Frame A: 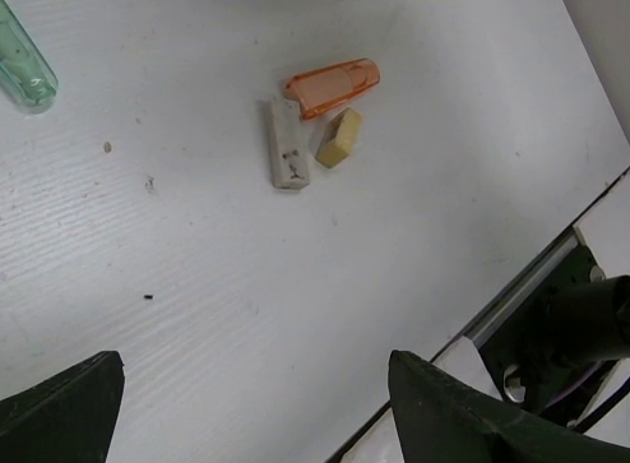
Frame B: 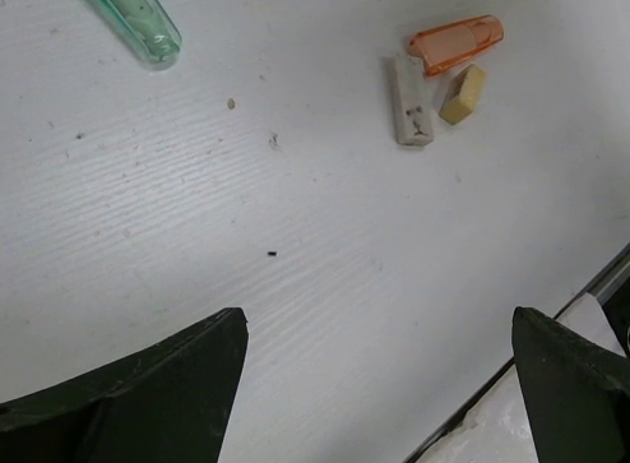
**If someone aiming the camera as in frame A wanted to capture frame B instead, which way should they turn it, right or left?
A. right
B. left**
B

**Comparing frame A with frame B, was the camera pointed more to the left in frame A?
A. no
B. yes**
A

